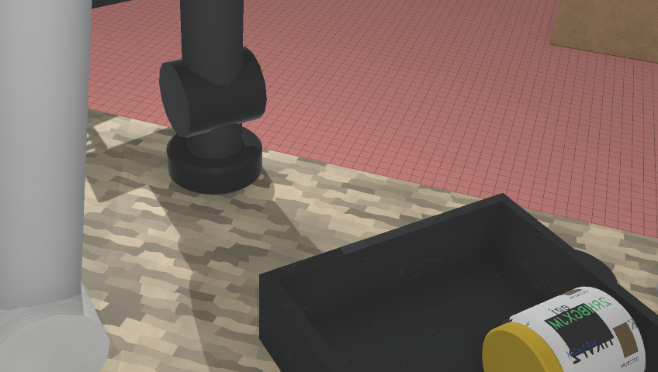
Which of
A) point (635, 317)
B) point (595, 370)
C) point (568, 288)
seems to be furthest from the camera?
point (568, 288)

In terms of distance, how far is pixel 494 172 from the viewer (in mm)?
2459

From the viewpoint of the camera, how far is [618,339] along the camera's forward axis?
57.7 cm

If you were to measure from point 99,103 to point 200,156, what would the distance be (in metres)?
1.99

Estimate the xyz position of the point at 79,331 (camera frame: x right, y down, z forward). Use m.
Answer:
(-0.150, 0.087, 0.461)

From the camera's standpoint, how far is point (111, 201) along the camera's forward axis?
2.694ft

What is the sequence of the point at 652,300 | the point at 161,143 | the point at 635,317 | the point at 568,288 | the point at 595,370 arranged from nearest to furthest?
the point at 595,370 < the point at 635,317 < the point at 568,288 < the point at 652,300 < the point at 161,143

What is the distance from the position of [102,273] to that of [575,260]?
43.3 cm

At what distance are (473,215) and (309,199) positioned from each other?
20.1 centimetres

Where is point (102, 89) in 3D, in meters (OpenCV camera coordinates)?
(-0.817, -0.349, 2.775)

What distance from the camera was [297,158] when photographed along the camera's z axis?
2.985 feet

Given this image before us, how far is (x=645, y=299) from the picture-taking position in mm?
738

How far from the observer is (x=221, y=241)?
2.548 ft

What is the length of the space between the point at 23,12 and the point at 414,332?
0.44 m

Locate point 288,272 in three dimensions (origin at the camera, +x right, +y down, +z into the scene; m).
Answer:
(-0.033, 0.071, 0.630)

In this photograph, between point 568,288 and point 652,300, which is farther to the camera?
point 652,300

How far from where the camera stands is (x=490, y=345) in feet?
1.98

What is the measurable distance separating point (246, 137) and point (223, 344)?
0.29 m

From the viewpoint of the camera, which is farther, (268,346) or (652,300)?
(652,300)

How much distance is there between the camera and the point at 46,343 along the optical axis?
0.45 m

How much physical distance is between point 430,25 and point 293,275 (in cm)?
293.1

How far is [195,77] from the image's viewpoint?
776 millimetres

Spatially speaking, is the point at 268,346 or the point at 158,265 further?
the point at 158,265
